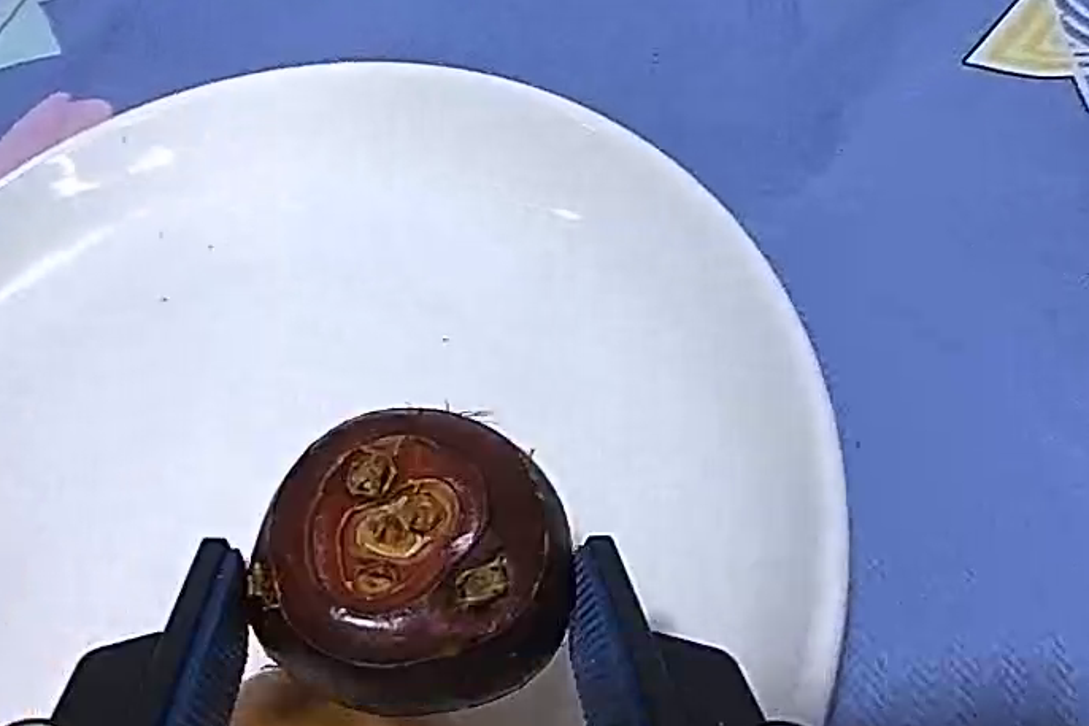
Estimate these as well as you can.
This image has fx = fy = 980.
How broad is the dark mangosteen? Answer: That'd be about 1.5 inches.
